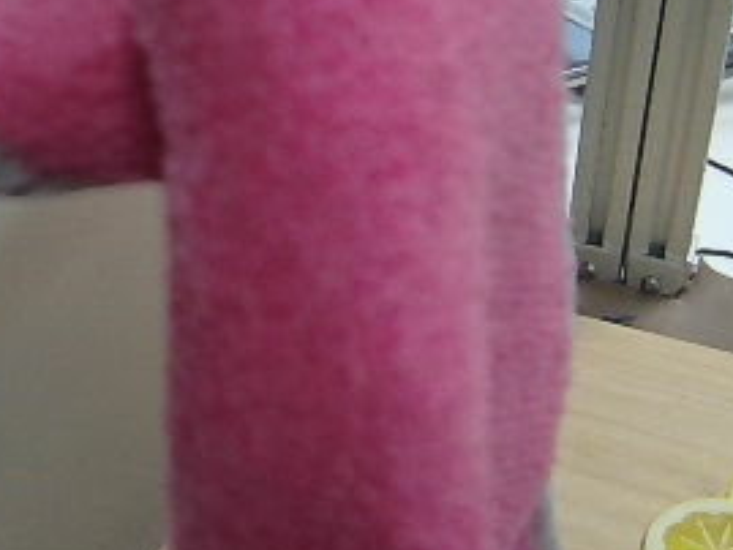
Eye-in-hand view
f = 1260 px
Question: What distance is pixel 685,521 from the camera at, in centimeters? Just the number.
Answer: 57.0

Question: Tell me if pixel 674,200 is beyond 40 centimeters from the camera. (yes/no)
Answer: yes

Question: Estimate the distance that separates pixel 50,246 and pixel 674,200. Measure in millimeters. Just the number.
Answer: 357

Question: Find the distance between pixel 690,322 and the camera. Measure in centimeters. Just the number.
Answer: 70.2

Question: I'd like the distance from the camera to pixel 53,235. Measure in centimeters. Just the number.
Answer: 76.1

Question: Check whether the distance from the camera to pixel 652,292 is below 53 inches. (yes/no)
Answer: yes

